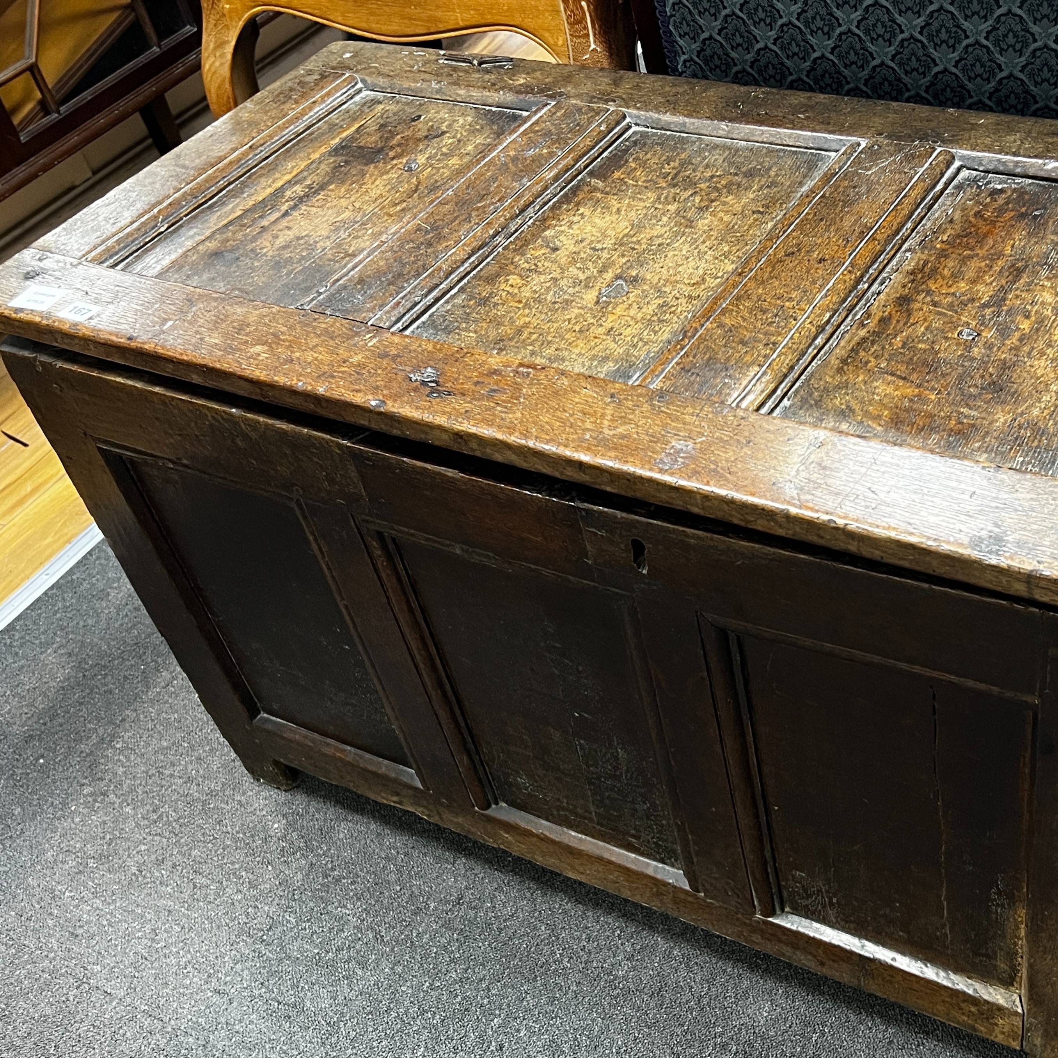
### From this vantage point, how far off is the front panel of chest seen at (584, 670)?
1675 millimetres

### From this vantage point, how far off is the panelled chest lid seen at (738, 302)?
1577 millimetres

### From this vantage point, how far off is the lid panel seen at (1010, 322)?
1528 millimetres

